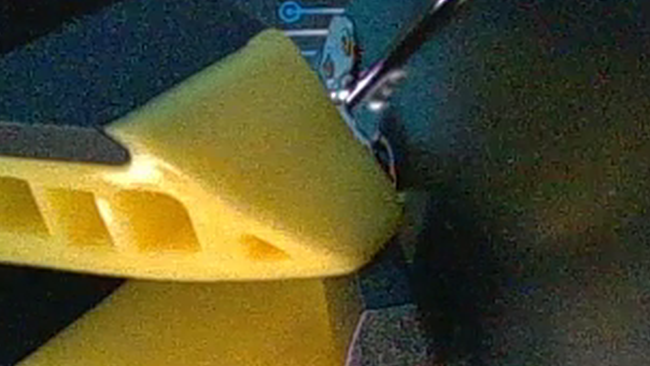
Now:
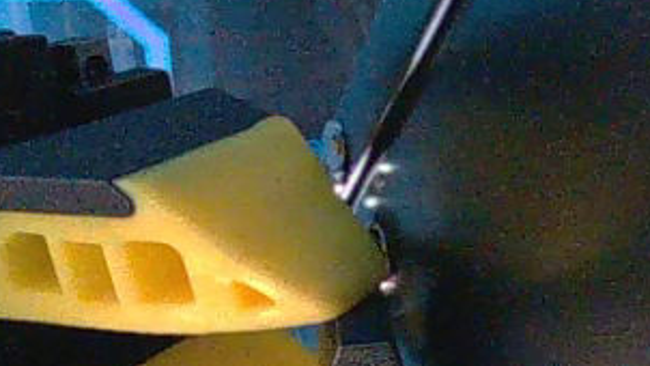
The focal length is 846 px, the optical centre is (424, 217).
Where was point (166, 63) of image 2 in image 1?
out of view
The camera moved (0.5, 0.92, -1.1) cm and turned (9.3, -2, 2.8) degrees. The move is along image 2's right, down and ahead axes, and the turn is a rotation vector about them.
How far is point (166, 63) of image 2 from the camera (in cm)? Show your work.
In image 1: out of view, so can't triangulate
Estimated depth: about 64.8 cm
